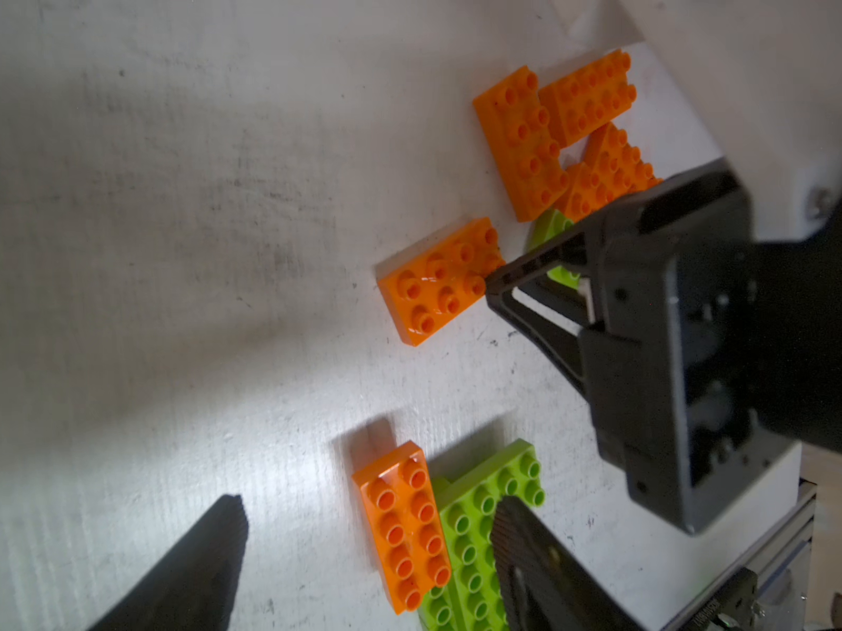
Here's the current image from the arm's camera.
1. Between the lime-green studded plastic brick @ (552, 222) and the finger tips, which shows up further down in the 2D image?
the finger tips
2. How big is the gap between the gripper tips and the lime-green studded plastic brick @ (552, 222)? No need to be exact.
17 centimetres
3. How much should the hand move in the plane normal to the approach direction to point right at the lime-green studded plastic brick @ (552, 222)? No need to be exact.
10 centimetres right / 4 centimetres up
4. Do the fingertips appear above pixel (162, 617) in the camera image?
yes
